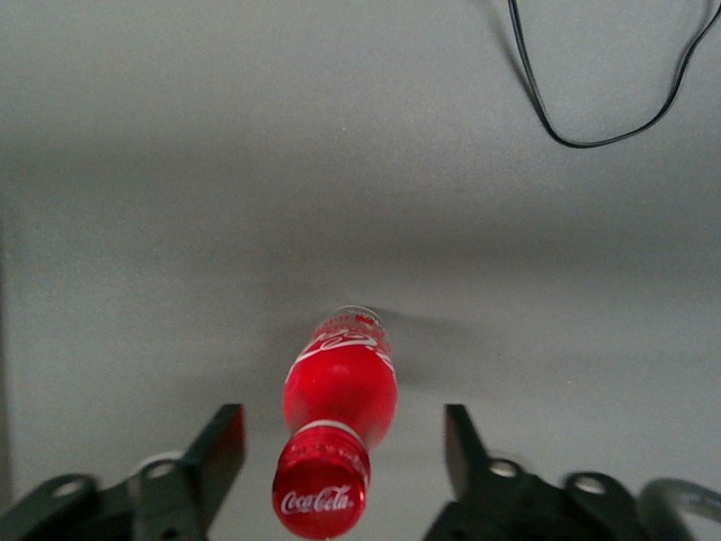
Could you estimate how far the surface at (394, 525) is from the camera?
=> About 31.0 centimetres
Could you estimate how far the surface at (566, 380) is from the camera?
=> About 30.2 centimetres
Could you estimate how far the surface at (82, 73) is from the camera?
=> About 29.2 centimetres
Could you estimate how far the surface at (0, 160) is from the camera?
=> About 29.6 centimetres
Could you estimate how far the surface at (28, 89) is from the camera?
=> About 29.3 centimetres
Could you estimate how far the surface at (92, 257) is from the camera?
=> About 30.0 centimetres
